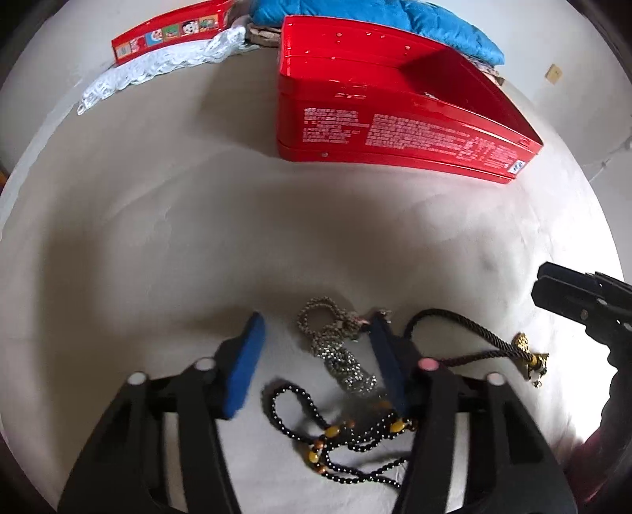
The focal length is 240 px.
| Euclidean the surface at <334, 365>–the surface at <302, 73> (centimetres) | 29.7 |
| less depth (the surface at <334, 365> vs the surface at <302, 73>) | surface at <334, 365> |
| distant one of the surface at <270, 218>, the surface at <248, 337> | surface at <270, 218> |
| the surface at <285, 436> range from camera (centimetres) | 10.1 |
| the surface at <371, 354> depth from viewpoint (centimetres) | 12.2 |
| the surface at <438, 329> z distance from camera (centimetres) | 13.0 |
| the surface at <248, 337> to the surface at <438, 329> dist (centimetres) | 10.8 |
